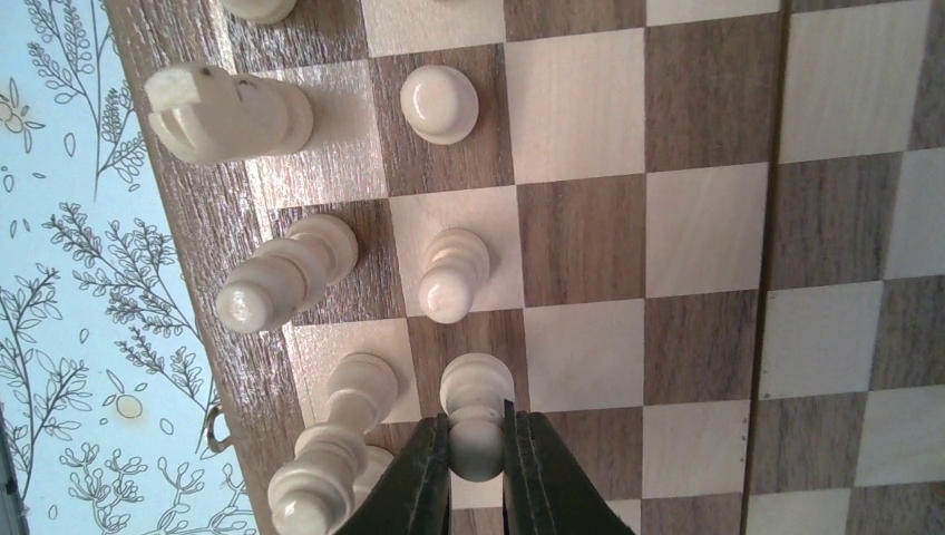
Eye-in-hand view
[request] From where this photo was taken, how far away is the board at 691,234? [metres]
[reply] 0.113 m
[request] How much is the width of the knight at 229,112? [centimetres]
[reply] 1.5 cm
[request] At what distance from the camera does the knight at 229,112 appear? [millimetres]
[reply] 80 mm
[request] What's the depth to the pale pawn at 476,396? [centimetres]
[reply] 9.5 cm
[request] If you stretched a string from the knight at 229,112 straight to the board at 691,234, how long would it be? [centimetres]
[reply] 10.0 cm
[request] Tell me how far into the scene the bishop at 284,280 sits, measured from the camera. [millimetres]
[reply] 84 mm
